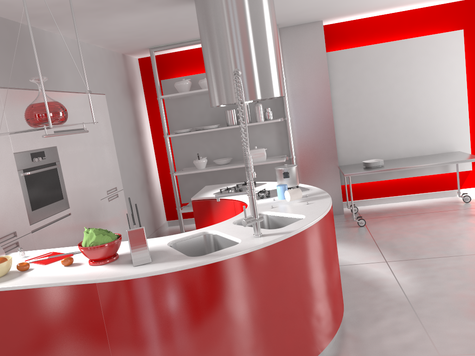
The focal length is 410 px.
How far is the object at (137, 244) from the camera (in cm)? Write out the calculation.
Edge pixels: (134, 228), (142, 264)
True span ≈ 19.0 cm
Span in the image = √((142 - 134)² + (264 - 228)²) = 37 px
Distance from the camera = focal length × true span / span in the image = 410 × 19.0 / 37 = 210.5 cm
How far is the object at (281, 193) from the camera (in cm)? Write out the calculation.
Edge pixels: (281, 184), (281, 199)
True span ≈ 11.5 cm
Span in the image = 199 - 184 = 15 px
Distance from the camera = focal length × true span / span in the image = 410 × 11.5 / 15 = 314.3 cm
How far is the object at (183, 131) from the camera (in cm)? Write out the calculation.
Edge pixels: (174, 132), (191, 130)
True span ≈ 24.0 cm
Span in the image = √((191 - 174)² + (132 - 130)²) = 17 px
Distance from the camera = focal length × true span / span in the image = 410 × 24.0 / 17 = 578.8 cm
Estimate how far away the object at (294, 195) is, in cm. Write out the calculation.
Edge pixels: (284, 196), (302, 193)
True span ≈ 12.8 cm
Span in the image = √((302 - 284)² + (196 - 193)²) = 18 px
Distance from the camera = focal length × true span / span in the image = 410 × 12.8 / 18 = 291.6 cm
